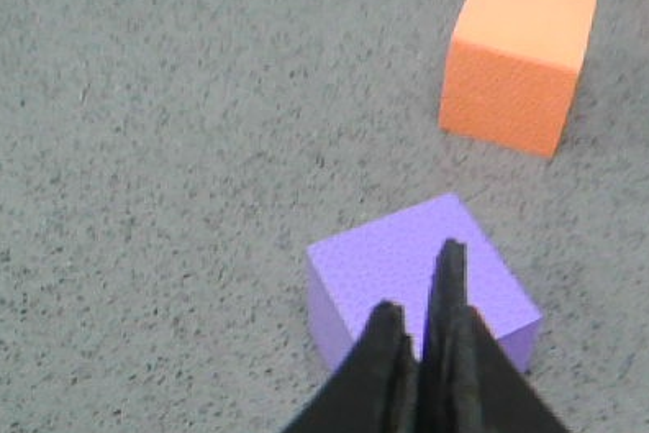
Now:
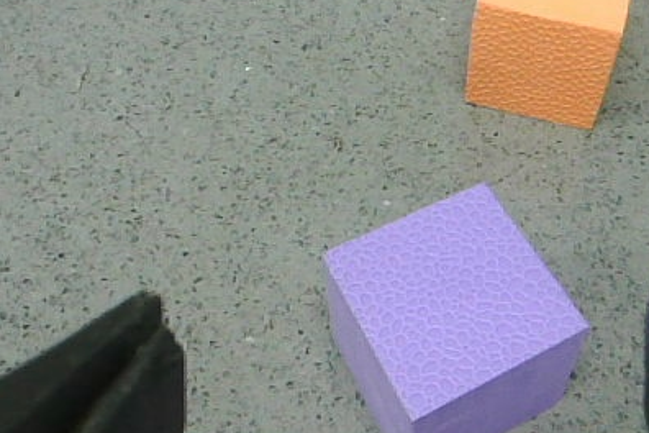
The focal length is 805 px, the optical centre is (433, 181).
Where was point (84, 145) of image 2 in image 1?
[84, 152]
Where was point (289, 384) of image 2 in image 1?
[268, 371]
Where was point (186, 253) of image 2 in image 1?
[175, 251]
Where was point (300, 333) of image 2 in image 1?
[279, 327]
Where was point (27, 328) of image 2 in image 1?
[24, 313]
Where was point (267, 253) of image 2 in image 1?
[251, 254]
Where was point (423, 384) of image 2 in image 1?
hidden
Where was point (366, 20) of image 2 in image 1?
[349, 53]
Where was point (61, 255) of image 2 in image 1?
[59, 249]
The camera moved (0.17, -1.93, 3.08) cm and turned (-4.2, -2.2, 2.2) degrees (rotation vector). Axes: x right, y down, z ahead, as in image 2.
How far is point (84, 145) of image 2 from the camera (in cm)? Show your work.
Same point in image 1: (84, 152)
Lens distortion: small
Corrected for the turn = (84, 152) rotated by (4.2, 2.2, -2.2) degrees = (117, 106)
Shift in y = 106 - 145 = -39 px
Pixels from centre = 106 - 181 = -75 px
Depth = (focal length * move down - pixels from centre * move ahead) / shift = (805 * (-1.93) - (-75) * 3.08) / (-39) = (-1553.65 - (-231)) / (-39) = -1322.65 / (-39) = 33.9 cm
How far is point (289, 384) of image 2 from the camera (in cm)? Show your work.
Same point in image 1: (268, 371)
Lens distortion: small
Corrected for the turn = (268, 371) rotated by (4.2, 2.2, -2.2) degrees = (308, 314)
Shift in y = 314 - 384 = -70 px
Pixels from centre = 314 - 181 = 133 px
Depth = (focal length * move down - pixels from centre * move ahead) / shift = (805 * (-1.93) - 133 * 3.08) / (-70) = (-1553.65 - 409.64) / (-70) = -1963.29 / (-70) = 28.0 cm
